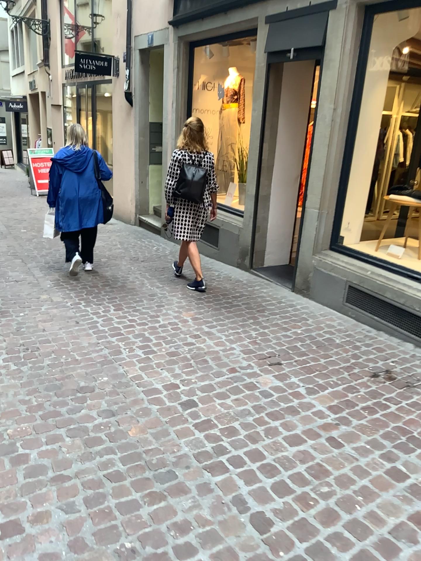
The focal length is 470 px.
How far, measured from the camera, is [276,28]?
14.2ft

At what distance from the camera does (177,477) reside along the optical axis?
2041 millimetres

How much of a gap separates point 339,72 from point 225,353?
8.13 feet

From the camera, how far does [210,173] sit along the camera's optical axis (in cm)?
441

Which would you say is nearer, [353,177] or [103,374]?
[103,374]

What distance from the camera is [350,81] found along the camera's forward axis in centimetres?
385

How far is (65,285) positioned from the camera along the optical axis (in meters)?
4.67

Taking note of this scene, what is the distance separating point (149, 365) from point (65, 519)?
1.32 m

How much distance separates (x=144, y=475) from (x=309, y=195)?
9.66 ft

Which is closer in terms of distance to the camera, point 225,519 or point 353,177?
point 225,519

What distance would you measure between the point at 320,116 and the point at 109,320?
247 centimetres

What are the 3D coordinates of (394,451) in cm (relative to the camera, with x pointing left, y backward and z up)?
(-88, -223, -84)

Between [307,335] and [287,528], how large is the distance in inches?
75.5

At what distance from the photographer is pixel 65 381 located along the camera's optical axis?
282 centimetres

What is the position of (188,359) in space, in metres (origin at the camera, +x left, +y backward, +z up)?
(0.14, -3.17, -0.58)

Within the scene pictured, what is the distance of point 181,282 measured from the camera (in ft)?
15.8

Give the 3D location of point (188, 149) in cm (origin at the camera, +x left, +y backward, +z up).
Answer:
(20, -434, 116)

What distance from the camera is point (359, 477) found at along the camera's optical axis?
2.06m

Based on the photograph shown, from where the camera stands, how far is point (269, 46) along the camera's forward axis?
4.44 meters

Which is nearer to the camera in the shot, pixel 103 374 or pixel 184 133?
pixel 103 374

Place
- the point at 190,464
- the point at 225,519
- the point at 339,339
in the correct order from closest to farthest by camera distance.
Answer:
the point at 225,519 < the point at 190,464 < the point at 339,339

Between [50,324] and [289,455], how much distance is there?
227cm

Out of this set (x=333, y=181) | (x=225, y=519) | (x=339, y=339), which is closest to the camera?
(x=225, y=519)
